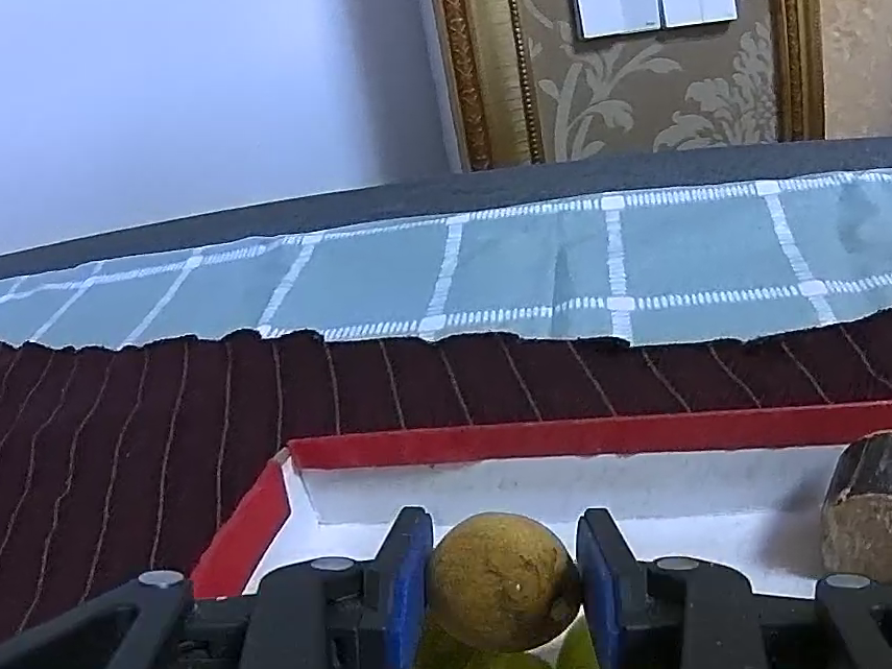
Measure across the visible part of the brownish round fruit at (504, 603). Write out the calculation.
Physical size ≈ 2.6 cm
Edges: (503, 654), (506, 513)
Size in pixels = √((506 − 503)² + (654 − 513)²) = 141 px
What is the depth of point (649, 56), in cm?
74.4
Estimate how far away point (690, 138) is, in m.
0.795
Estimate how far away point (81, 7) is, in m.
0.681
